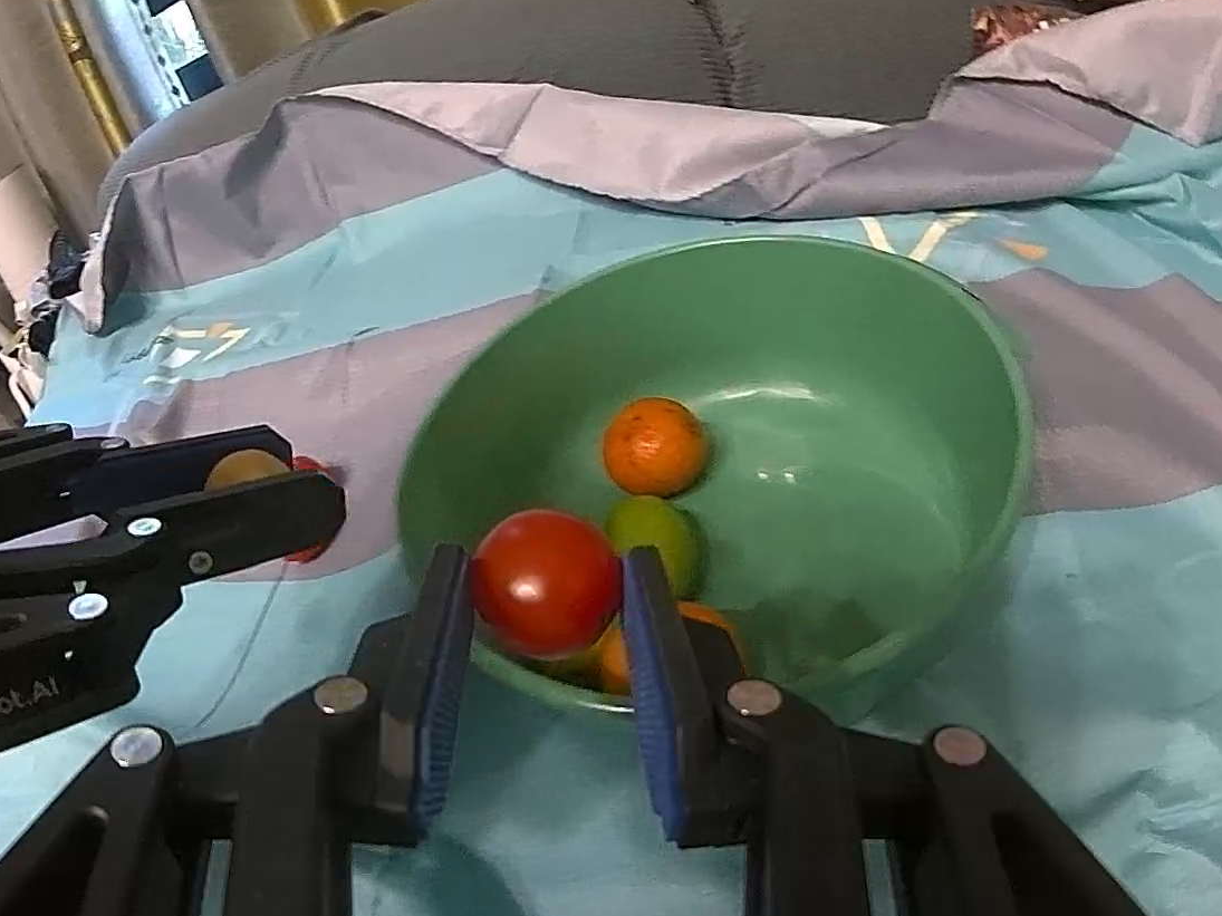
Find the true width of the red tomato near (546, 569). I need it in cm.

2.5 cm

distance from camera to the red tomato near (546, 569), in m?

0.113 m

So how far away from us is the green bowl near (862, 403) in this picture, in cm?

26.1 cm

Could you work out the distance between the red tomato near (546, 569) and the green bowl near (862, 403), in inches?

7.8 in

